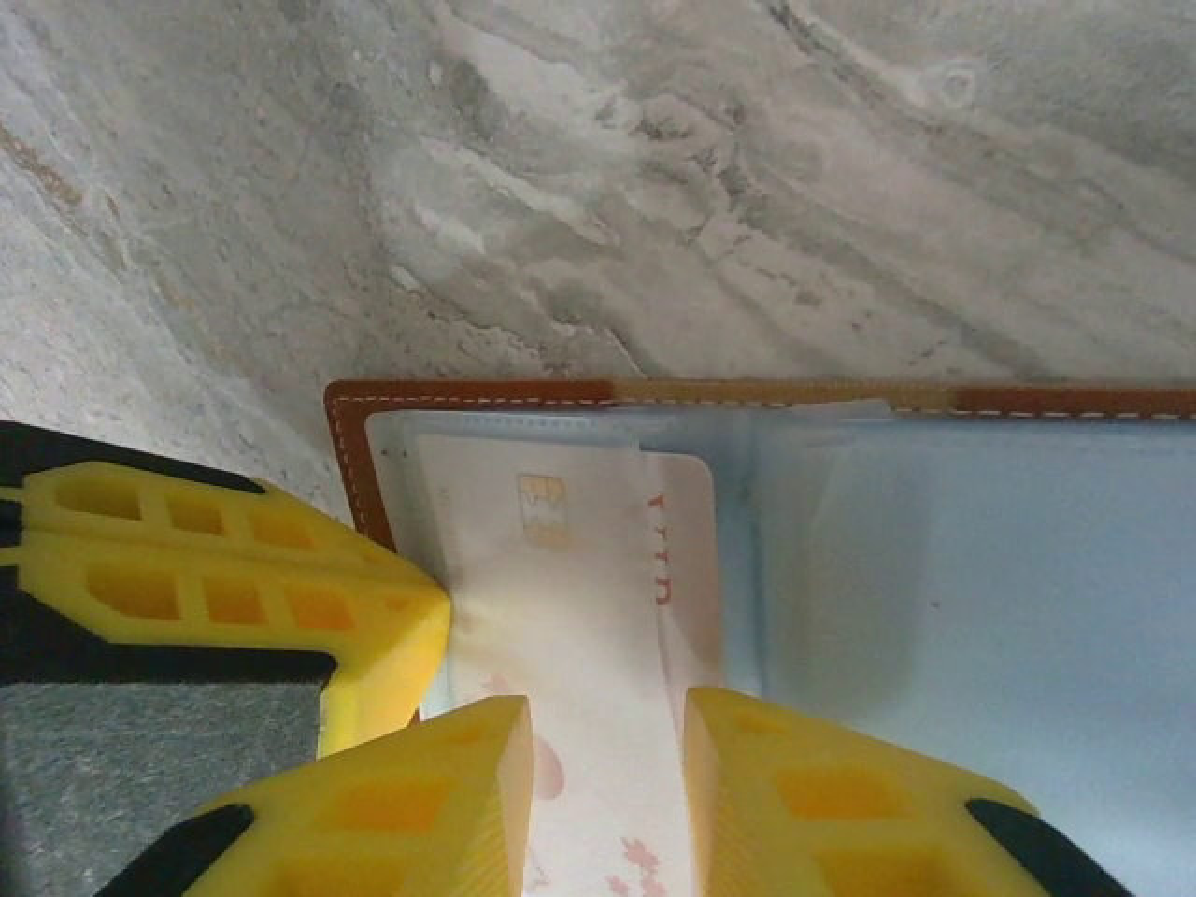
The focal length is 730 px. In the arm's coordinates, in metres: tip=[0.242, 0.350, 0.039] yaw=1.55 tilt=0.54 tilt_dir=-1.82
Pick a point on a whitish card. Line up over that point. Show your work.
Whitish card: at (561, 598)
Going straight down, the gripper lands at: (652, 673)
Error right in the picture: about -0.015 m
Error up in the picture: about 0.008 m
Picture right, in the arm's axes = (cos(yaw), sin(yaw)) = (cos(1.55), sin(1.55)) = (0.021, 1.000)
Picture up, in the arm's axes = (-sin(yaw), cos(yaw)) = (-1.000, 0.021)
Move = error right * picture right + error up * picture up = -0.015 * (0.021, 1.000) + 0.008 * (-1.000, 0.021) = (-0.008, -0.015) m
Goal = tip + move = (0.242, 0.350) + (-0.008, -0.015) = (0.234, 0.335) m
Distance to move = sqrt((-0.008)^2 + (-0.015)^2) = 0.017 m
Already lined up (within 0.02 m)? 0.017 < 0.02, so yes
